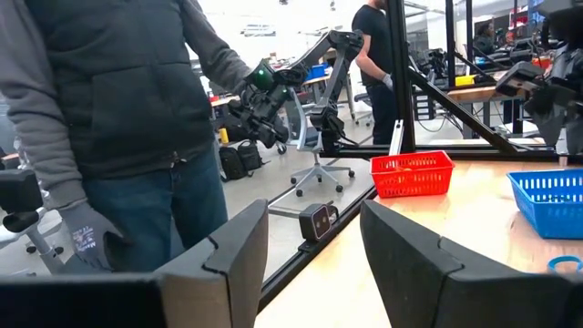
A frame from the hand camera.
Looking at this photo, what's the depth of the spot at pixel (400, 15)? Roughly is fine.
About 0.69m
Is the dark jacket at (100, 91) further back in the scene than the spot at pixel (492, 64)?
Nope
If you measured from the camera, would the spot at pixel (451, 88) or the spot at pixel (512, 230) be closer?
The spot at pixel (512, 230)
